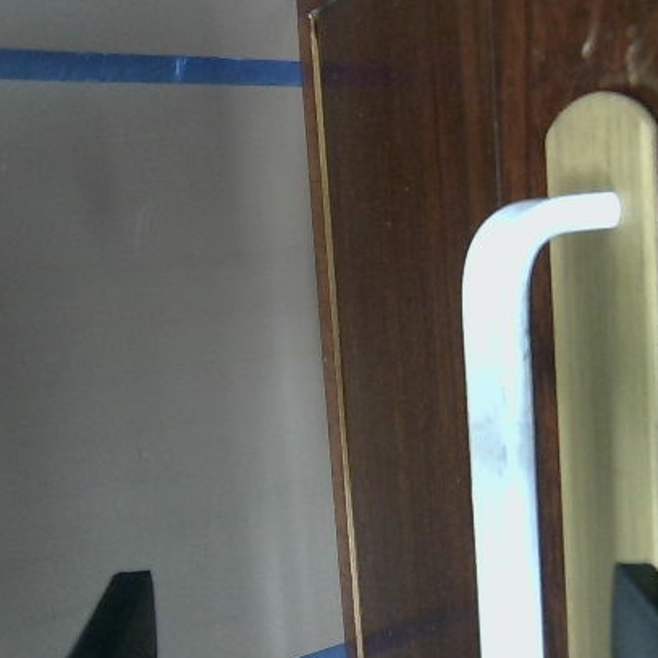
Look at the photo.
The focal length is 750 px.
### Align with the whitish handle located at <505, 458>: left or right?
right

### tell me up or down in the wrist image to point at the whitish handle located at <505, 458>
up

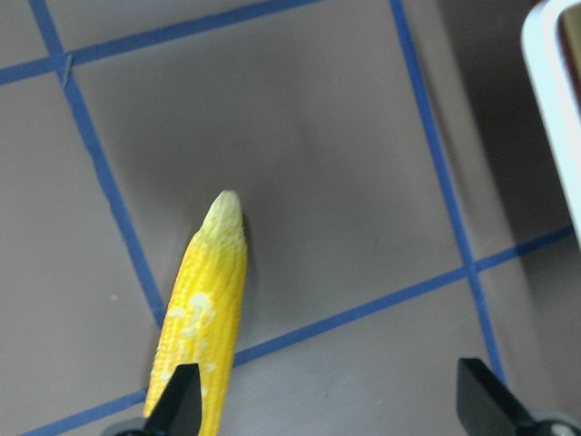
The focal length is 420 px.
### Align with the corn located at <204, 319>: left or right?
left

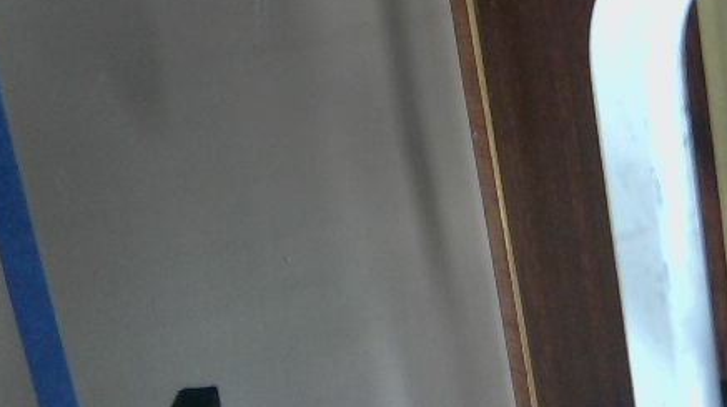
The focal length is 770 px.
### Align with the drawer located at <553, 138>: left or right?
right

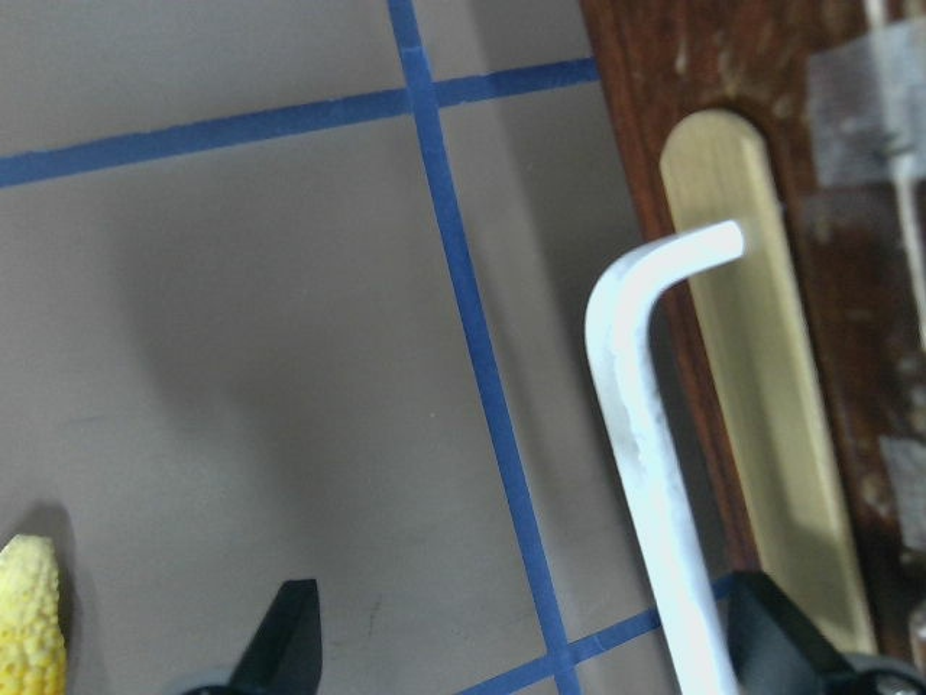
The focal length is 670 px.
### Align with the whitish handle located at <637, 420>: left or right?
right

